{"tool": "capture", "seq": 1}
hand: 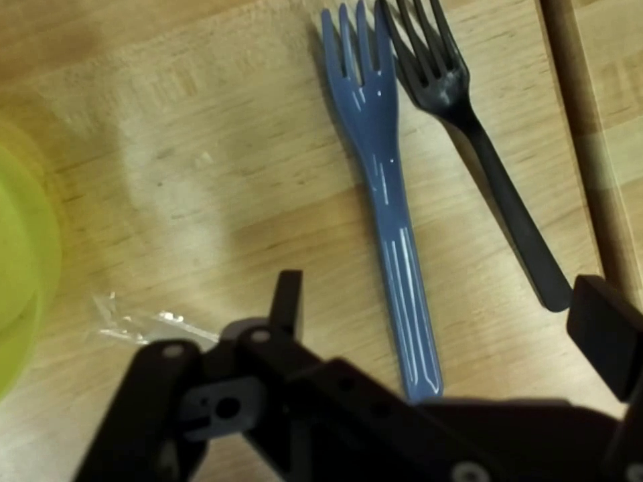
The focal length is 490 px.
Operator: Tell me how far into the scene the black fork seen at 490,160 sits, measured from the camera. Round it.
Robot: 20 cm
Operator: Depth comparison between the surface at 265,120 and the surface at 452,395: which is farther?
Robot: the surface at 452,395
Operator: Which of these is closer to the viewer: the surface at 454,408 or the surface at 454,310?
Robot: the surface at 454,408
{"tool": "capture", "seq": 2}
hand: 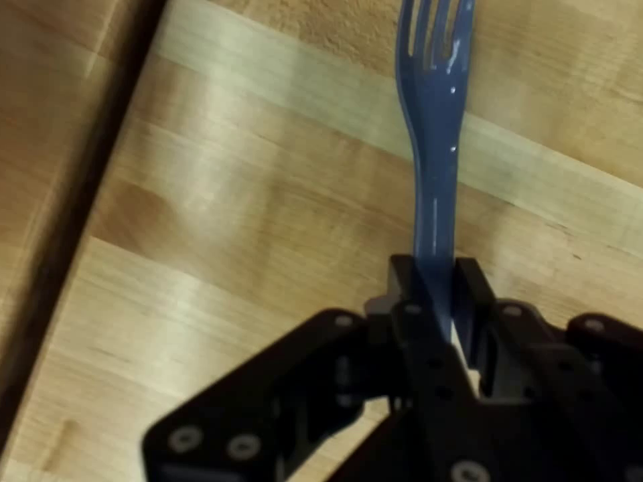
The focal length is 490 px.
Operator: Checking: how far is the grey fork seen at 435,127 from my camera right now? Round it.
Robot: 17 cm
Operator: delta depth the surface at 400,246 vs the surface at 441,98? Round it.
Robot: 4 cm
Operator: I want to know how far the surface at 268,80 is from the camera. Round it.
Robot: 20 cm
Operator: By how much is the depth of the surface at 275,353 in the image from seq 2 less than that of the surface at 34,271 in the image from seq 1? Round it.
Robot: 9 cm
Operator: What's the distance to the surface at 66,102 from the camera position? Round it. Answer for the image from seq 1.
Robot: 19 cm
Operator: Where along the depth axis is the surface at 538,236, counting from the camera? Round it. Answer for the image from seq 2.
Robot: 20 cm
